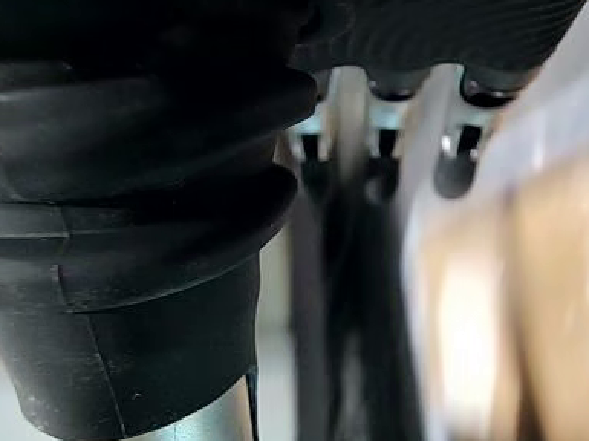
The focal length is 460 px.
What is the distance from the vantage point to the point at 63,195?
0.176 ft

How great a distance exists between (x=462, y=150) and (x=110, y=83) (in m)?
0.114

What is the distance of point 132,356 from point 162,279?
0.015 metres

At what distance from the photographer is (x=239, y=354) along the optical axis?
0.078 meters

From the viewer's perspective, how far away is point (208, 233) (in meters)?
0.062

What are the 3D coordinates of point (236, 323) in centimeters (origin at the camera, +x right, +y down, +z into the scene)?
(-0.9, 1.7, 7.5)

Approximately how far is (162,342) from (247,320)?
0.015 meters

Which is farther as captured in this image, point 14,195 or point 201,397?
point 201,397

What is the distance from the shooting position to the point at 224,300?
0.071m

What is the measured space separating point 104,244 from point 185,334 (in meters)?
0.020

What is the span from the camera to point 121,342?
0.065 meters

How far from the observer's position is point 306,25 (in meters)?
0.066

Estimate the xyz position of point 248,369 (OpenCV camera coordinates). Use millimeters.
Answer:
(-8, 28, 85)

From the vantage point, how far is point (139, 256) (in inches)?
2.25

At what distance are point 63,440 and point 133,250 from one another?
40 mm

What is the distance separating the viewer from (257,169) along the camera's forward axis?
70 mm

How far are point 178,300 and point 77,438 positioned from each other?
0.031m

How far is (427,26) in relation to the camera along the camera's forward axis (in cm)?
7.6

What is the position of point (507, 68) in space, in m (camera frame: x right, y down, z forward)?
(0.041, -0.029, 0.090)
